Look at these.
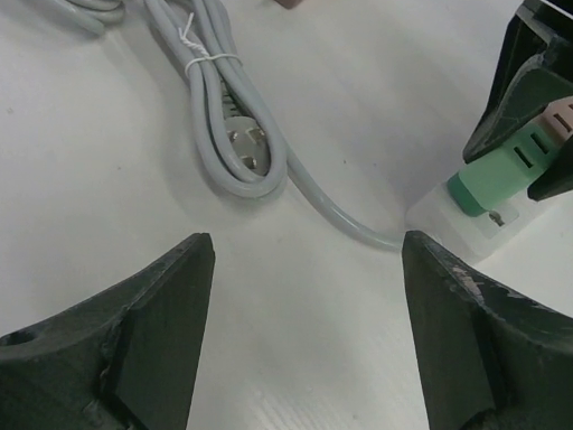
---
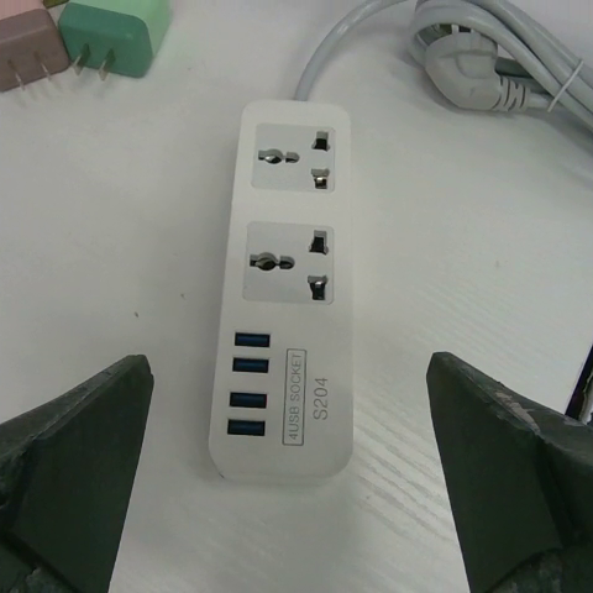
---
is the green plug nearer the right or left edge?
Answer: left
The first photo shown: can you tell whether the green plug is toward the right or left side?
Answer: right
